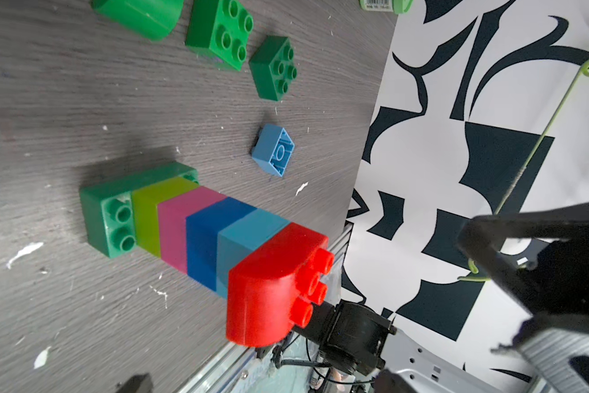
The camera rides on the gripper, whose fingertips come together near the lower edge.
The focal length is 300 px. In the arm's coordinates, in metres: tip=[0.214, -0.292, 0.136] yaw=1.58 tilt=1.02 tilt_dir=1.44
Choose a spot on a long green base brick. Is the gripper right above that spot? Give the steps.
Long green base brick: pixel (107, 198)
Going straight down, the gripper lands at: (54, 257)
Error right in the image ≈ 0.025 m
Error up in the image ≈ 0.025 m
Image right, in the arm's axes = (cos(yaw), sin(yaw)) = (cos(1.58), sin(1.58)) = (-0.009, 1.000)
Image up, in the arm's axes = (-sin(yaw), cos(yaw)) = (-1.000, -0.009)
Move = error right · image right + error up · image up = 0.025 · (-0.009, 1.000) + 0.025 · (-1.000, -0.009) = (-0.025, 0.025) m
New position = tip + move = (0.214, -0.292) + (-0.025, 0.025) = (0.189, -0.267) m
Length of the move = √((-0.025)² + 0.025²) = 0.035 m
Lined up (within 0.02 m)? 0.035 ≥ 0.02, so no
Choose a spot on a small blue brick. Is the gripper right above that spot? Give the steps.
Small blue brick: pixel (226, 211)
Going straight down, the gripper lands at: (54, 257)
Error right in the image ≈ 0.051 m
Error up in the image ≈ 0.020 m
Image right, in the arm's axes = (cos(yaw), sin(yaw)) = (cos(1.58), sin(1.58)) = (-0.009, 1.000)
Image up, in the arm's axes = (-sin(yaw), cos(yaw)) = (-1.000, -0.009)
Move = error right · image right + error up · image up = 0.051 · (-0.009, 1.000) + 0.020 · (-1.000, -0.009) = (-0.020, 0.051) m
New position = tip + move = (0.214, -0.292) + (-0.020, 0.051) = (0.194, -0.241) m
Length of the move = √((-0.020)² + 0.051²) = 0.055 m
Lined up (within 0.02 m)? 0.055 ≥ 0.02, so no
